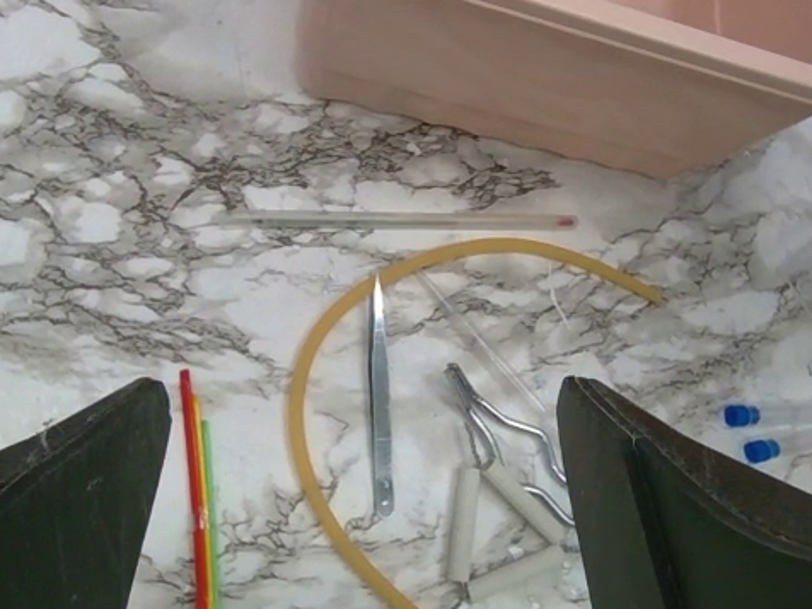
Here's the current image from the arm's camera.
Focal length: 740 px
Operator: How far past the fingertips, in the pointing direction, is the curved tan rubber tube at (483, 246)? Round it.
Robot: Approximately 20 centimetres.
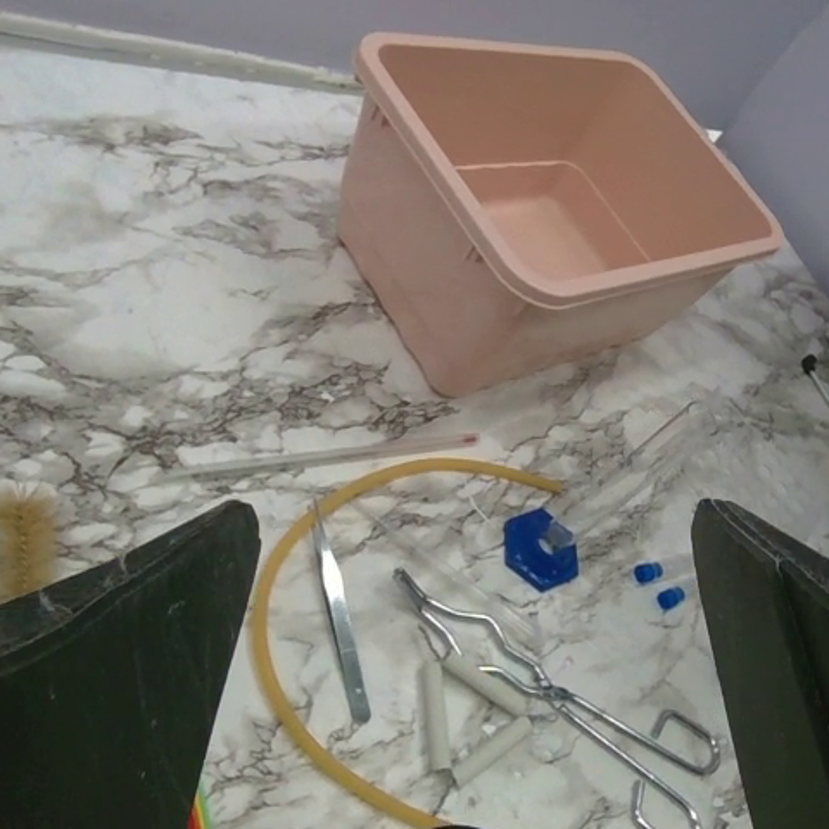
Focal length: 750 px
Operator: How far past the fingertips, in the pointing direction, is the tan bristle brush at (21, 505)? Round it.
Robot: Approximately 11 centimetres.
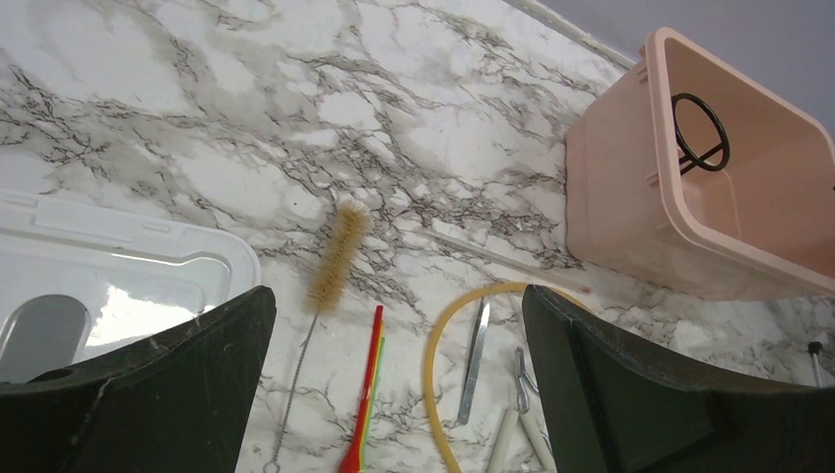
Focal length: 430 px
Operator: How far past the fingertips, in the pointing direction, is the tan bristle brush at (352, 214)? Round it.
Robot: Approximately 16 centimetres.
